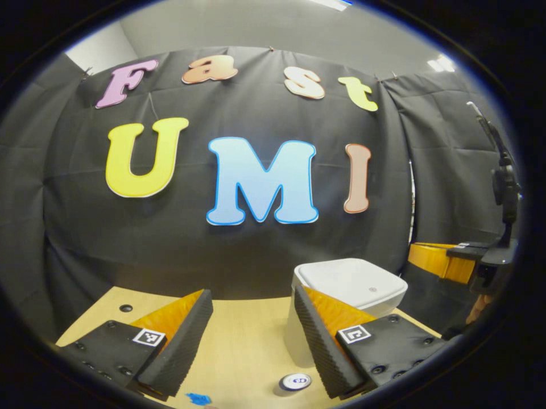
farther object (the wooden table at pixel (x=240, y=341) | the spot at (x=371, y=208)): the spot at (x=371, y=208)
nearest to cam (the spot at (x=299, y=88)|the spot at (x=141, y=116)): the spot at (x=141, y=116)
the spot at (x=209, y=175) depth (from camera): 22.1 in
point-to-point distance the spot at (x=273, y=83)–the wooden table at pixel (x=240, y=341): 41.8 in
the spot at (x=273, y=83) camera distance: 23.2 in
the spot at (x=224, y=87) z distance from camera: 21.8 in
the spot at (x=358, y=240) to the spot at (x=299, y=88) straight line: 29.1 in
sensor-to-spot at (x=358, y=240) distance: 26.1 in
